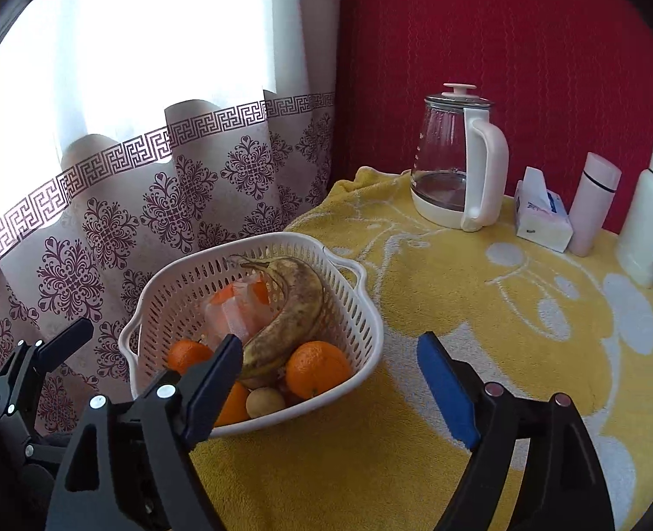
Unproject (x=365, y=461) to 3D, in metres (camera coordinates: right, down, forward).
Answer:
(0.026, 0.134, 0.144)

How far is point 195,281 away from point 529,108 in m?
0.853

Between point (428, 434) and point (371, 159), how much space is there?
822 millimetres

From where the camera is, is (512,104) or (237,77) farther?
(512,104)

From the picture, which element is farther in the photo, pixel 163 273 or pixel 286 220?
pixel 286 220

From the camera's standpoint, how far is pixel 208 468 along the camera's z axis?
0.130 metres

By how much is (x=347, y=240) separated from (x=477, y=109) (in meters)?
0.249

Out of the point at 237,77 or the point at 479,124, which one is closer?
the point at 479,124

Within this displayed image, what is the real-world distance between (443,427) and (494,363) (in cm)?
7.7

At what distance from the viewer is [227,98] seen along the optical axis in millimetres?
445

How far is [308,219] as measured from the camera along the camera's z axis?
1.184ft

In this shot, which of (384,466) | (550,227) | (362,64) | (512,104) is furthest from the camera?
(362,64)

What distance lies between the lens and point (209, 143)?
485mm

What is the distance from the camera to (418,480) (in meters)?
0.127

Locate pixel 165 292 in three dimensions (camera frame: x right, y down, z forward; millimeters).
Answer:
(-144, 24, 205)

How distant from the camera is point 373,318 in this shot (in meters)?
0.160

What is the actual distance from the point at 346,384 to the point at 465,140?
0.327 metres

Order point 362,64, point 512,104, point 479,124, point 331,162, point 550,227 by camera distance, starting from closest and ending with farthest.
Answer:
1. point 479,124
2. point 550,227
3. point 512,104
4. point 362,64
5. point 331,162

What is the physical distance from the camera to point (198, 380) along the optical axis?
0.079m

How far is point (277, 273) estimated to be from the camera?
0.717ft

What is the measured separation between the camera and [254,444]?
152mm

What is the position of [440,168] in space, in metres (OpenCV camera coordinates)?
(0.162, -0.137, 0.334)

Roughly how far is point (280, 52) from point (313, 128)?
25.5 cm
